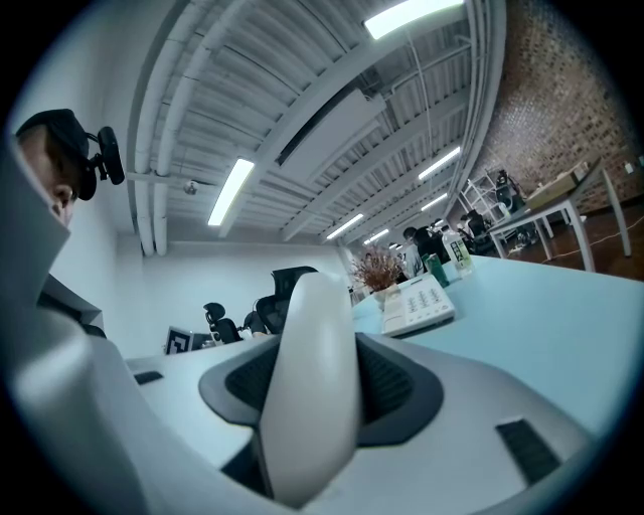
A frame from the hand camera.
How far from the camera would you say the handset @ (313, 383) is, in cm?
Answer: Looks like 6 centimetres.
the depth at the spot at pixel (389, 316), in cm?
Answer: Estimated at 34 centimetres.
How much is the distance from the handset @ (313, 383) to the spot at pixel (363, 236), in cm?
Answer: It's about 573 centimetres.
